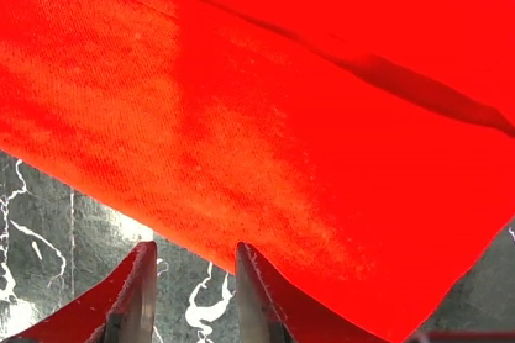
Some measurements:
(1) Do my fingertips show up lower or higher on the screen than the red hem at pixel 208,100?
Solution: lower
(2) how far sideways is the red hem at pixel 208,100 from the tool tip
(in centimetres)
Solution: right 0.6
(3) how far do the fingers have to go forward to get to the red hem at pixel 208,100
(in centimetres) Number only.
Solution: 8.9
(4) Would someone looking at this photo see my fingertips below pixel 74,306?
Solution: no
